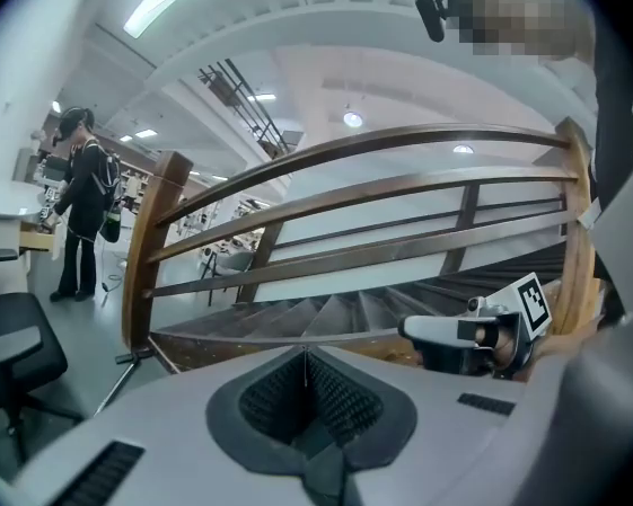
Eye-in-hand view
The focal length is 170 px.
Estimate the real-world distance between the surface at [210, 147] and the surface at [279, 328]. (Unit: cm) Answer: 409
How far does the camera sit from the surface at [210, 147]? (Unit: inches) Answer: 119
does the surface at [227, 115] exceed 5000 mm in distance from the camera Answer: No.
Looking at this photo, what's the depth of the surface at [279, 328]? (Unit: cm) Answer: 85
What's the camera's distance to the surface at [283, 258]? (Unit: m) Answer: 2.09
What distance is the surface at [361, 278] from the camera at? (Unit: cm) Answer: 186
